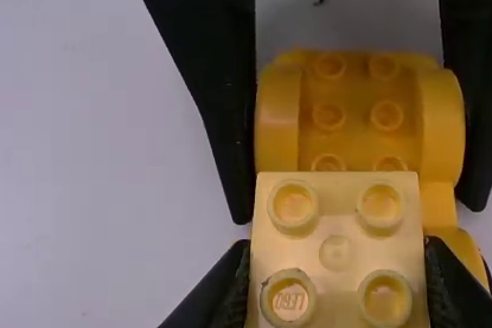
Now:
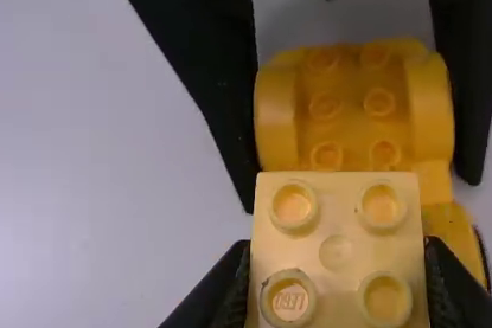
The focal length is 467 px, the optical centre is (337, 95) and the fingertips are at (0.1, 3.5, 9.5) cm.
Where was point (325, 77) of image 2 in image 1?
[331, 84]
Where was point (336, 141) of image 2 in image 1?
[339, 153]
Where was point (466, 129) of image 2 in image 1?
[477, 151]
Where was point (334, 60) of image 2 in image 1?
[342, 67]
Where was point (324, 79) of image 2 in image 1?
[330, 86]
